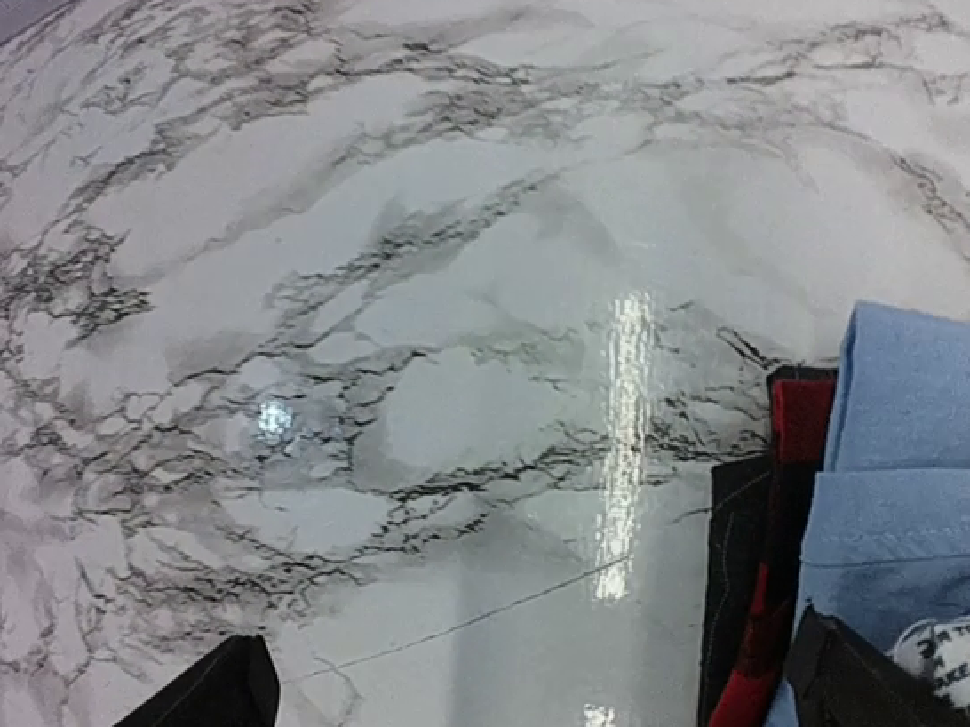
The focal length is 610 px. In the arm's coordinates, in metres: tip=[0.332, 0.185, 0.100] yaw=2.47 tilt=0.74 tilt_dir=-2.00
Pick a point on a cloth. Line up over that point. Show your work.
Cloth: at (958, 491)
Where the gripper would land: (588, 604)
Offset right in the picture ~ 0.096 m
Offset up in the picture ~ 0.027 m
Picture right, in the arm's axes = (cos(yaw), sin(yaw)) = (cos(2.47), sin(2.47)) = (-0.783, 0.622)
Picture up, in the arm's axes = (-sin(yaw), cos(yaw)) = (-0.622, -0.783)
Move = offset right * picture right + offset up * picture up = 0.096 * (-0.783, 0.622) + 0.027 * (-0.622, -0.783) = (-0.092, 0.039) m
Goal = tip + move = (0.332, 0.185) + (-0.092, 0.039) = (0.240, 0.224) m
Length of the move = sqrt((-0.092)**2 + 0.039**2) = 0.100 m
Lined up before the move (within 0.02 m)? 0.100 >= 0.02, so no
